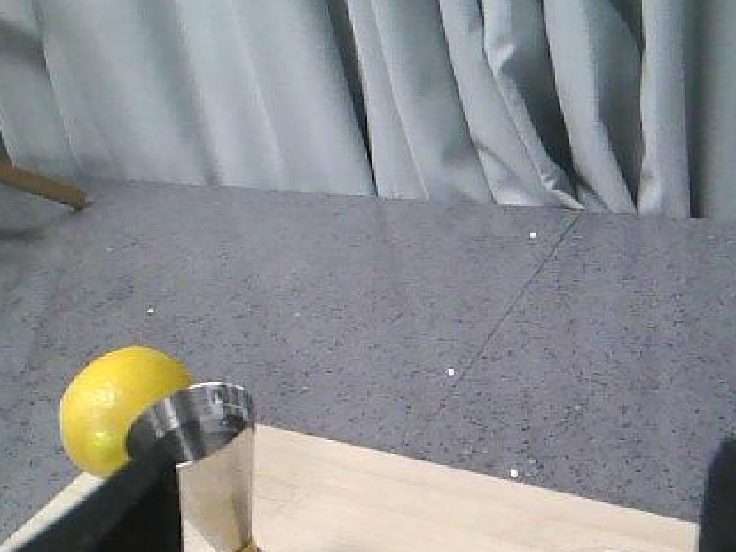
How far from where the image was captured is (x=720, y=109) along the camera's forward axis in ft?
2.069

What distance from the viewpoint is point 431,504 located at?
0.420m

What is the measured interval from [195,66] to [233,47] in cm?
5.8

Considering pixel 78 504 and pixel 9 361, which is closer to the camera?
pixel 78 504

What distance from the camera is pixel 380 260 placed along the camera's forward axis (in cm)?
69.2

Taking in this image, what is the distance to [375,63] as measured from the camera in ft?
2.384

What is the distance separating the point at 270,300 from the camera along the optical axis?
0.670 meters

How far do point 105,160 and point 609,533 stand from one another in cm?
74.3

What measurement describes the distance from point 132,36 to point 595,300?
0.527 metres

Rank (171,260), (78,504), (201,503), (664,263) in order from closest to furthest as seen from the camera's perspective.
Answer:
1. (78,504)
2. (201,503)
3. (664,263)
4. (171,260)

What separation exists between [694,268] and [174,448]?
15.84 inches

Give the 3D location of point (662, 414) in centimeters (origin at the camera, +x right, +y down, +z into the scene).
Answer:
(16.2, 7.6, 46.6)

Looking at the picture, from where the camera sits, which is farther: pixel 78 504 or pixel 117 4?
pixel 117 4

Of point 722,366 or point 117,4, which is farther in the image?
point 117,4

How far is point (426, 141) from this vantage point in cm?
73.5

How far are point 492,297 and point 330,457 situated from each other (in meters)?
0.197

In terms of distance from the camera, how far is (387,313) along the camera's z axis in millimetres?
619

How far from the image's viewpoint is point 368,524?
41.7 cm

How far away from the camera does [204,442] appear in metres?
0.320

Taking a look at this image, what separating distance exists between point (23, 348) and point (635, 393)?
0.455 m

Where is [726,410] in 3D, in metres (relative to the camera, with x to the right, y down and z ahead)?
(0.194, 0.073, 0.458)

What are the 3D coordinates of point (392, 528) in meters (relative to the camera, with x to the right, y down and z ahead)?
(0.012, 0.119, 0.412)

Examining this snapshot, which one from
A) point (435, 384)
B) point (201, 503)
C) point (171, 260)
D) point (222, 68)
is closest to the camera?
point (201, 503)
